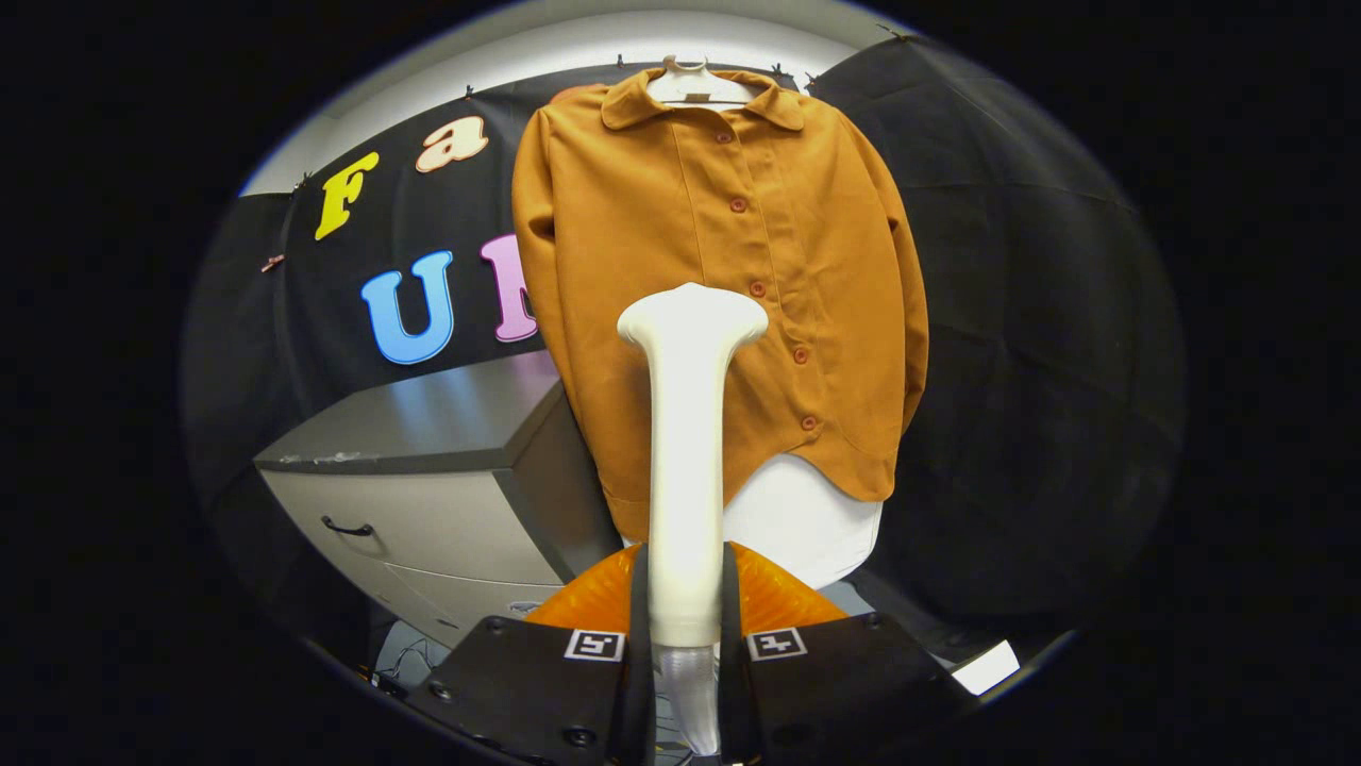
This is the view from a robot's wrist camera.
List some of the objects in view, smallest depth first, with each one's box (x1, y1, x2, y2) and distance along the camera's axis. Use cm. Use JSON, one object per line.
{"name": "orange button-up shirt", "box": [513, 68, 928, 540], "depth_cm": 27.4}
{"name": "pink letter", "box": [481, 234, 537, 343], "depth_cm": 77.8}

